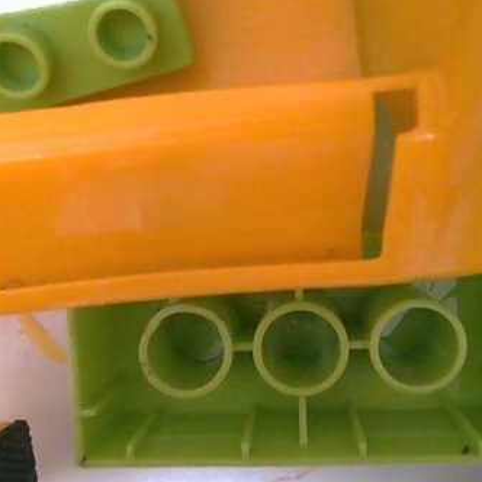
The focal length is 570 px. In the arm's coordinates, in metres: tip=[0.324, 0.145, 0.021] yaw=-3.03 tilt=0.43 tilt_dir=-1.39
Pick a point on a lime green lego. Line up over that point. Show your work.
Lime green lego: pixel (402, 373)
Spot straight below the gripper: (281, 455)
Offset right in the image ≈ 0.019 m
Offset up in the image ≈ 0.015 m
Image right, in the arm's axes = (cos(yaw), sin(yaw)) = (cos(-3.03), sin(-3.03)) = (-0.994, -0.111)
Image up, in the arm's axes = (-sin(yaw), cos(yaw)) = (0.111, -0.994)
Move = offset right × image right + offset up × image up = 0.019 × (-0.994, -0.111) + 0.015 × (0.111, -0.994) = (-0.017, -0.017) m
New position = tip + move = (0.324, 0.145) + (-0.017, -0.017) = (0.307, 0.128) m
Length of the move = √((-0.017)² + (-0.017)²) = 0.024 m
Lined up before the move (within 0.02 m)? 0.024 ≥ 0.02, so no
